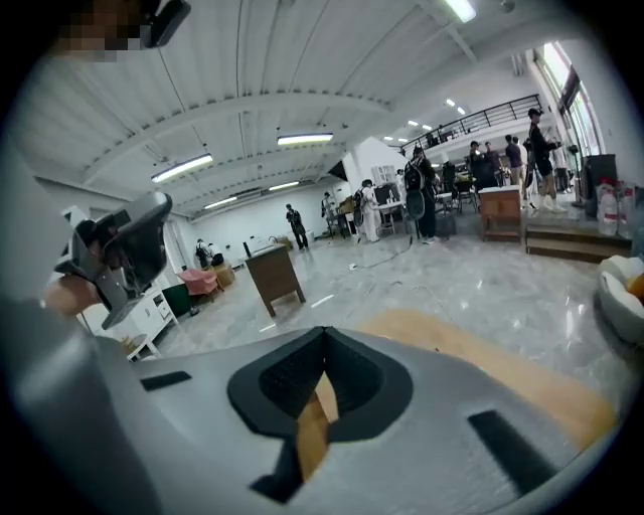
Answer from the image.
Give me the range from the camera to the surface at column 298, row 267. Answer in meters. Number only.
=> 3.410
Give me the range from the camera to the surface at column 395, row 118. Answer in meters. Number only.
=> 2.419
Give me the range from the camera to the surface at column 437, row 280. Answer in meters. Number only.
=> 1.365
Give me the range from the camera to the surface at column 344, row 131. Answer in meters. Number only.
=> 3.132
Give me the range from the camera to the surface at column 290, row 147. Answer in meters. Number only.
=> 3.319
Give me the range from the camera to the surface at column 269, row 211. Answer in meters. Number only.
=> 5.264
